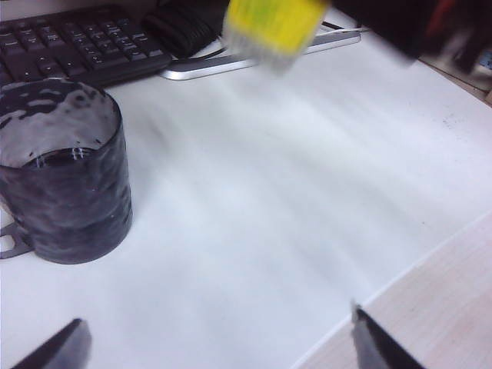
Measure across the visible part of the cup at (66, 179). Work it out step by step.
True size: about 11.8 cm
Edge pixels: (66, 80), (66, 263)
Size in pixels = 263 - 80 = 183 px
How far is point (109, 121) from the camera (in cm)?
21.9
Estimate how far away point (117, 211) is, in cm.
22.9
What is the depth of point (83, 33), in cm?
37.5
